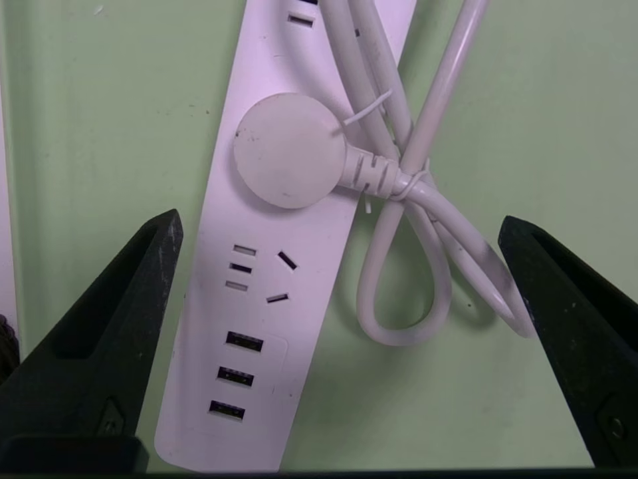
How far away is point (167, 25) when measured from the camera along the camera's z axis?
0.506 feet

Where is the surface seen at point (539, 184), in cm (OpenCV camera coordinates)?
(8.2, -2.0, 16.1)

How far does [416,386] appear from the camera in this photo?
0.180 m

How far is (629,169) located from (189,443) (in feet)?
0.652

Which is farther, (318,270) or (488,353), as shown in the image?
(488,353)

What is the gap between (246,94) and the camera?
0.139 meters

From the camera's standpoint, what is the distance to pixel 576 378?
0.293 feet

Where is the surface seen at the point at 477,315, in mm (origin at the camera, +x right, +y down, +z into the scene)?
(63, 31, 172)

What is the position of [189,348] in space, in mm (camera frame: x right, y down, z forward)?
(-50, 42, 163)

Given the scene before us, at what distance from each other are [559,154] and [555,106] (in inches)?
0.67

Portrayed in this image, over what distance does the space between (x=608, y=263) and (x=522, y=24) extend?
95mm

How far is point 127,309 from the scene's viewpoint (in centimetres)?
8.2

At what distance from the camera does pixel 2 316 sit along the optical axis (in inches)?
7.17

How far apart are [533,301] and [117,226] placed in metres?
0.150

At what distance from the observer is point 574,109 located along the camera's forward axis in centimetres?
15.5

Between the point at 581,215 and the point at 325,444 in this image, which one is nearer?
the point at 581,215

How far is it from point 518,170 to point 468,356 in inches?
3.01

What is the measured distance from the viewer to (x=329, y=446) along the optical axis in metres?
0.187

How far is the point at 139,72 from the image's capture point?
158mm

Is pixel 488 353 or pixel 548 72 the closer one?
pixel 548 72

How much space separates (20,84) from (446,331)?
0.619 feet
